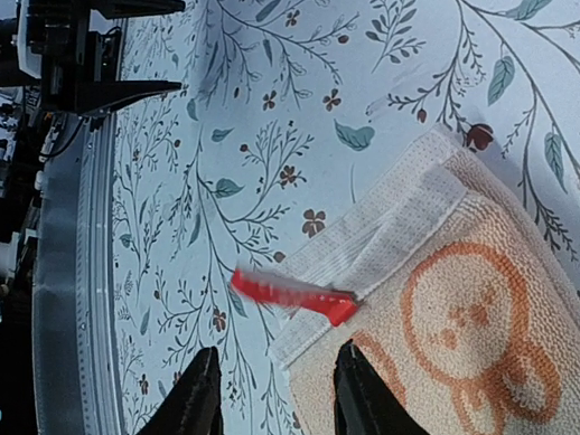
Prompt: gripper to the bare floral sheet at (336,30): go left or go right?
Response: right

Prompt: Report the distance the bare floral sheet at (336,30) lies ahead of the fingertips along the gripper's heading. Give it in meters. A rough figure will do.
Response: 0.17 meters

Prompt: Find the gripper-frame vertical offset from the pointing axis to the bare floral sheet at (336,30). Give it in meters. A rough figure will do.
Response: 0.07 meters up

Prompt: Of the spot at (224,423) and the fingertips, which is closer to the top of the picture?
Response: the fingertips

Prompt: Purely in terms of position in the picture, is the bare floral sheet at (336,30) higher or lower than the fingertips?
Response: higher

